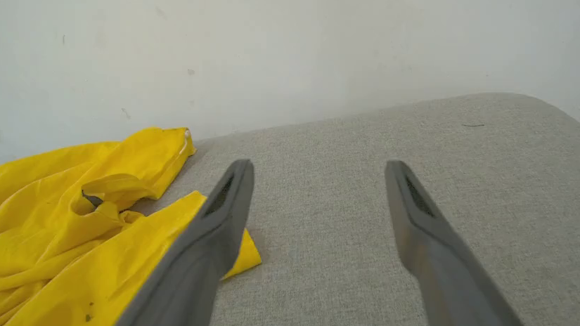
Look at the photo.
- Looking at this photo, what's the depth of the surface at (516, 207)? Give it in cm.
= 24.8
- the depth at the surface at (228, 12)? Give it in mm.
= 441
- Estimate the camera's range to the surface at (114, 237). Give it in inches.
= 10.1
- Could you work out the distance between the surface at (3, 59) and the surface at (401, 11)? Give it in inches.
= 21.9
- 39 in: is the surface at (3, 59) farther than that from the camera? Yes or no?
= No.
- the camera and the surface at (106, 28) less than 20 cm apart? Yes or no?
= No.
